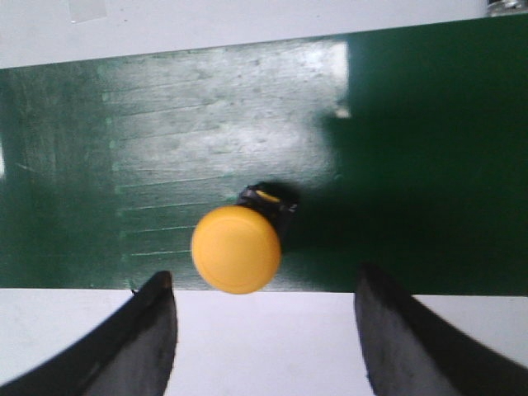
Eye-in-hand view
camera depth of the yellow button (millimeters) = 180
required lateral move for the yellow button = left
